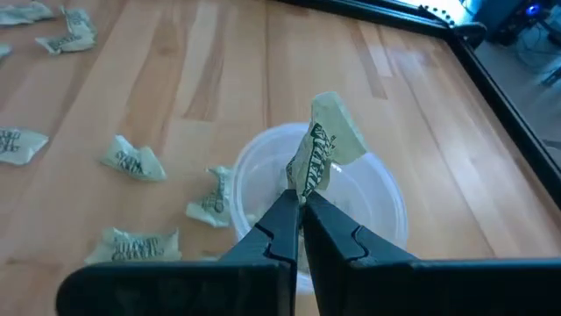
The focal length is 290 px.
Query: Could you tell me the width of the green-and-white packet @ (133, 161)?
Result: Roughly 25mm.
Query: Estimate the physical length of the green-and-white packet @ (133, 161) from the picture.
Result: I'd say 49mm.
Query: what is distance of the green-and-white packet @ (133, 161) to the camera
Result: 232mm.
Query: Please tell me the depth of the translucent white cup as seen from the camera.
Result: Roughly 200mm.
